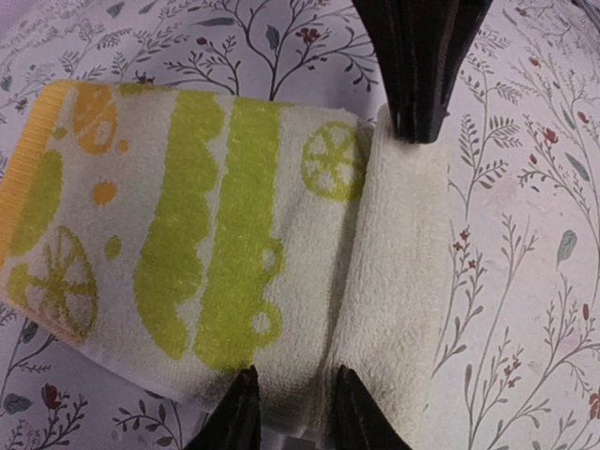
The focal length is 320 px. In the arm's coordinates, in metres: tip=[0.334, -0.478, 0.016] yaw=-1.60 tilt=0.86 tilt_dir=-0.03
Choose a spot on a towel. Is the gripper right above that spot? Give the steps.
Towel: pixel (178, 224)
Going straight down, the gripper lands at: (298, 381)
Offset right in the picture ≈ -0.044 m
Offset up in the picture ≈ 0.053 m
Picture right, in the arm's axes = (cos(yaw), sin(yaw)) = (cos(-1.60), sin(-1.60)) = (-0.029, -1.000)
Picture up, in the arm's axes = (-sin(yaw), cos(yaw)) = (1.000, -0.029)
Move = offset right * picture right + offset up * picture up = -0.044 * (-0.029, -1.000) + 0.053 * (1.000, -0.029) = (0.054, 0.042) m
Target = tip + move = (0.334, -0.478) + (0.054, 0.042) = (0.388, -0.436) m
Length of the move = sqrt(0.054^2 + 0.042^2) = 0.068 m
Lined up (within 0.02 m)? 0.068 >= 0.02, so no
